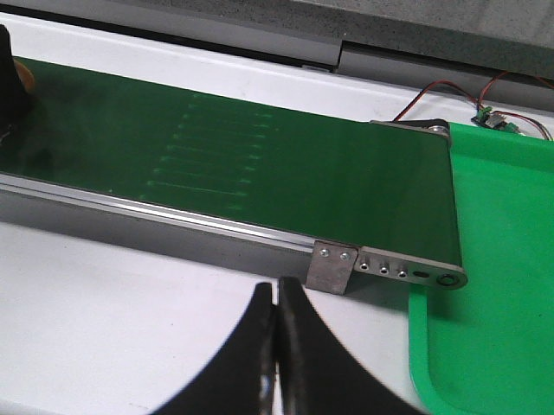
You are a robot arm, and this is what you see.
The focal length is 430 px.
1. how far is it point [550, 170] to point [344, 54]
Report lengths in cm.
Roughly 28.0 cm.
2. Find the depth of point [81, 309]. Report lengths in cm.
I'd estimate 34.2 cm.
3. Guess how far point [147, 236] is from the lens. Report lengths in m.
The camera is 0.372 m from point [147, 236].
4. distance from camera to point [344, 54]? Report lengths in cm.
About 56.3 cm from the camera.
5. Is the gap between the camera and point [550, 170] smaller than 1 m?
Yes
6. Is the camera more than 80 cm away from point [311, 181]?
No
